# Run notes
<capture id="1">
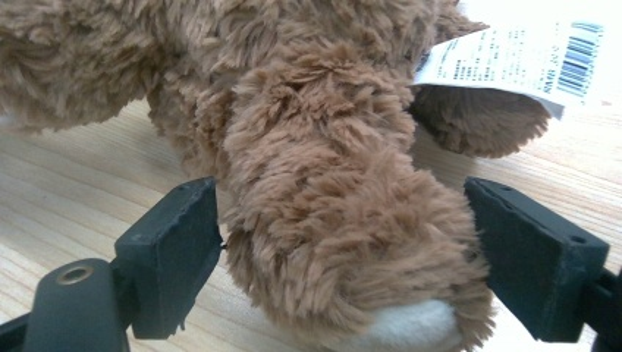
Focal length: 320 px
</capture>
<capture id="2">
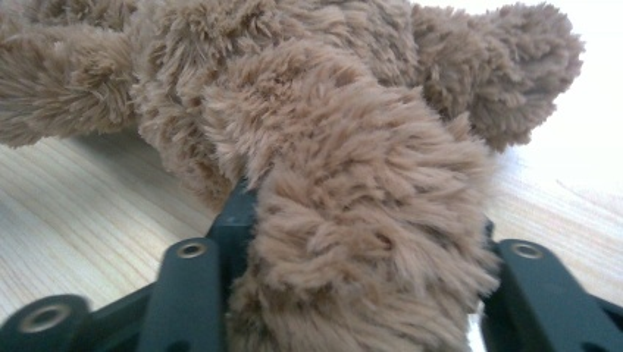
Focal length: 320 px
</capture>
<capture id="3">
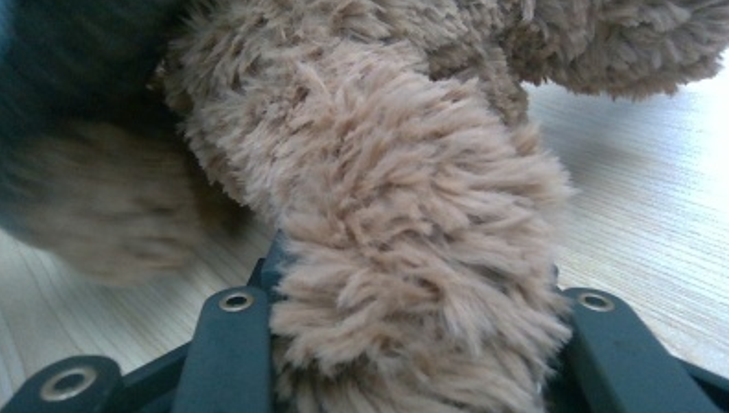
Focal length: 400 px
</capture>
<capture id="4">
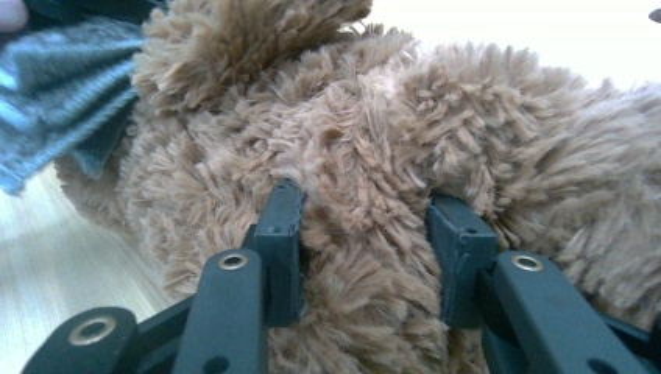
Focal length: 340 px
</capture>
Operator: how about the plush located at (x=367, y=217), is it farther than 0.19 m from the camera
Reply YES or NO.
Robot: NO.
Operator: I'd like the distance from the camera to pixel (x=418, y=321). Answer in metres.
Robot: 0.080
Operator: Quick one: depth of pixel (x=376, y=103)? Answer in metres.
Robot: 0.092
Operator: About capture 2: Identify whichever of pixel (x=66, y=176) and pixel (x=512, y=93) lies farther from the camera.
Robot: pixel (x=66, y=176)
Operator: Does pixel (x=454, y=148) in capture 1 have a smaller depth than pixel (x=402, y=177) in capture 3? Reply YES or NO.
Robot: NO.
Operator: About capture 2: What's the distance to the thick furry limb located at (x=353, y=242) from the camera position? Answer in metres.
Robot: 0.064
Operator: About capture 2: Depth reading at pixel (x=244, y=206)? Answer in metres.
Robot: 0.078
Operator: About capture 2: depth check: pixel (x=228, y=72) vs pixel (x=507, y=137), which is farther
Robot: pixel (x=507, y=137)
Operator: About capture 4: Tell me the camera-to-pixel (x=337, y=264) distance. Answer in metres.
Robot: 0.085
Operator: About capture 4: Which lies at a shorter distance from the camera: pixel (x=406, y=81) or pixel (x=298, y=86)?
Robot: pixel (x=406, y=81)
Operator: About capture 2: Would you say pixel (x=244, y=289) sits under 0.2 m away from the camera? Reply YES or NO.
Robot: YES.
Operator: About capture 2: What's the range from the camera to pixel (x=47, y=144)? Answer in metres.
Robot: 0.237
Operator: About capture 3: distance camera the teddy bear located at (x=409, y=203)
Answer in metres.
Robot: 0.069
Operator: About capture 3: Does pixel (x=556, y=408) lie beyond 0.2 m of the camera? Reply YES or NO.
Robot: NO.
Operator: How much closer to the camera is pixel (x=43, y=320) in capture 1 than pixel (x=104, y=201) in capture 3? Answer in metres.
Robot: 0.071
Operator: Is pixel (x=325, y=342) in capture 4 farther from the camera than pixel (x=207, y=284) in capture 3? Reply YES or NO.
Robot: NO.
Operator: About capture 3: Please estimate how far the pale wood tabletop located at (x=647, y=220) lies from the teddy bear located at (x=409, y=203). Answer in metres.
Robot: 0.126
